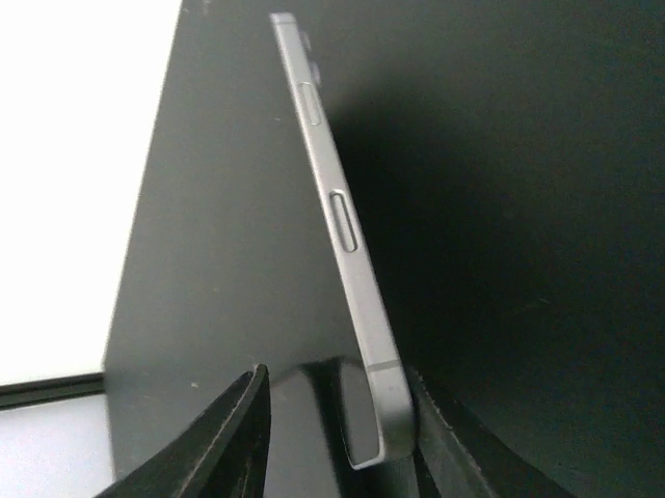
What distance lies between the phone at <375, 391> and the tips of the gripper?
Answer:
1.5 cm
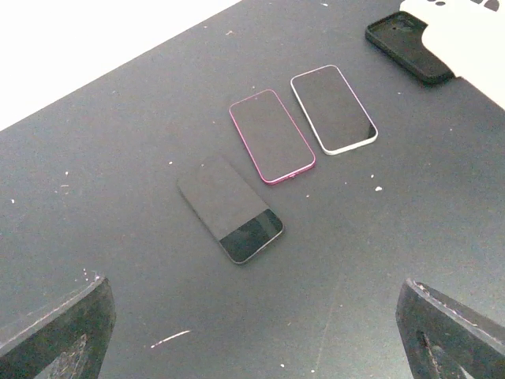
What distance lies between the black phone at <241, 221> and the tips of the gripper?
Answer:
26.2 cm
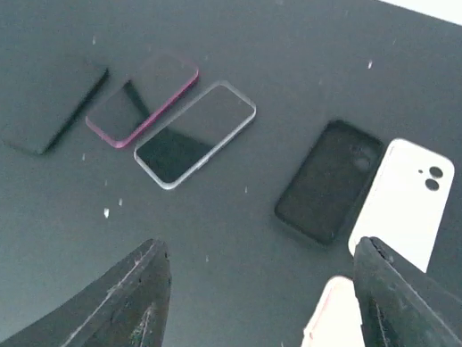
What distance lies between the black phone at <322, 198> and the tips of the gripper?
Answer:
29.5 cm
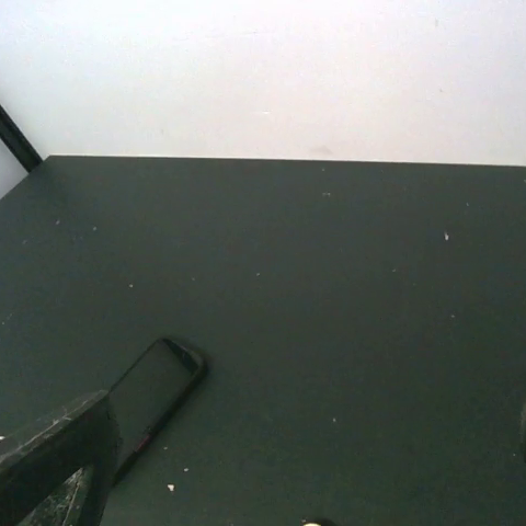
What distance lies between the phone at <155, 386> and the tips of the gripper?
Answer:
38.3 cm
